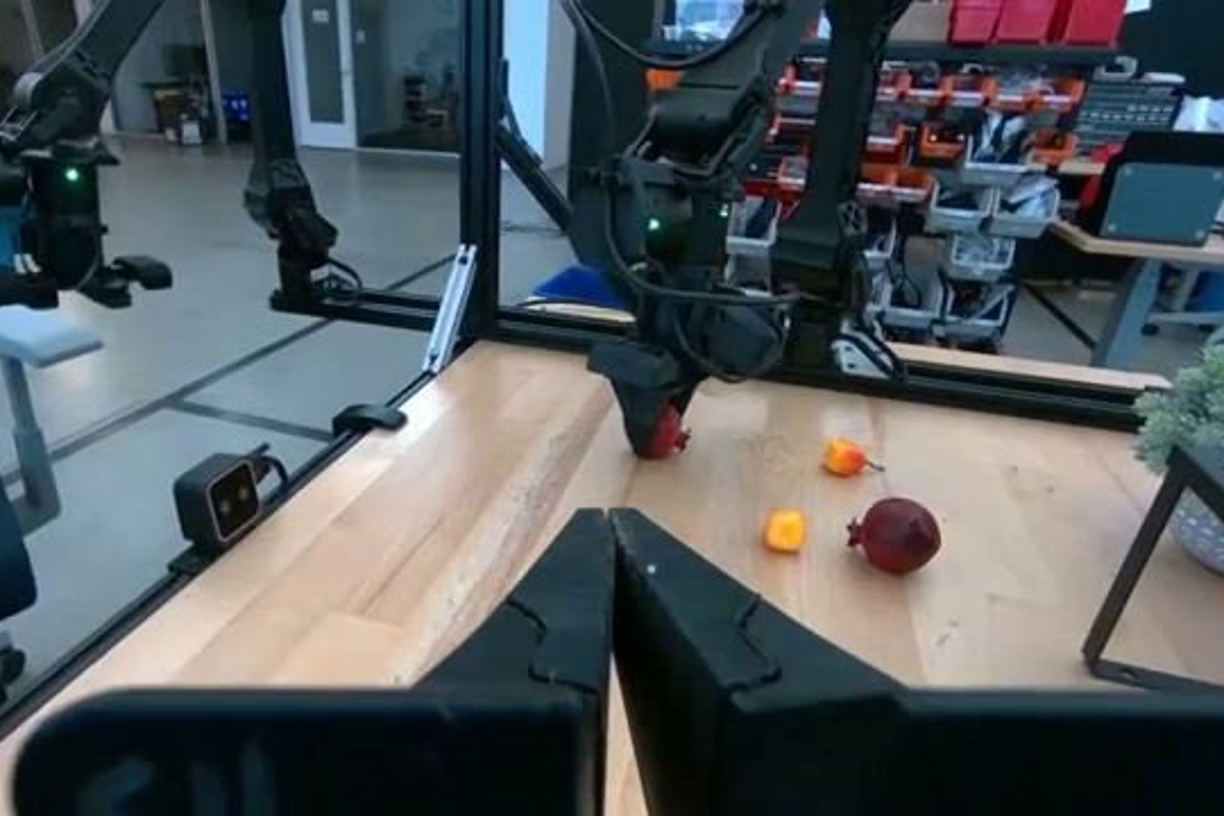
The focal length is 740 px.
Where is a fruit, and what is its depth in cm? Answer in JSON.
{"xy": [894, 533], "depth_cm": 46.5}
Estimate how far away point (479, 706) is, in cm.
3.5
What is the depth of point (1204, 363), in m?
0.491
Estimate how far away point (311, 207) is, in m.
0.873
